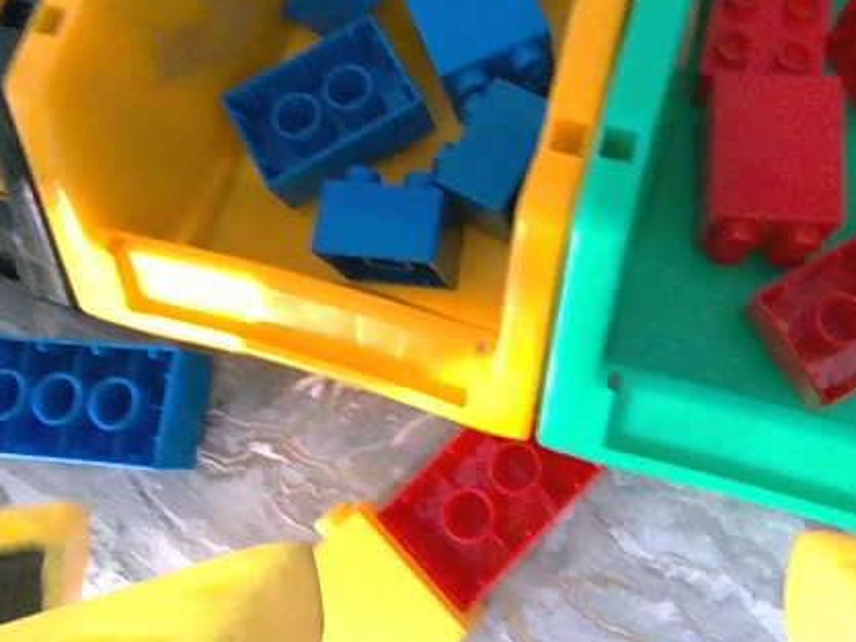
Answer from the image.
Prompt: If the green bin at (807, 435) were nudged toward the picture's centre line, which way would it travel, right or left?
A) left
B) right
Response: A

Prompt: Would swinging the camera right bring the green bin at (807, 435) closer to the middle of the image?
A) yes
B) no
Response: A

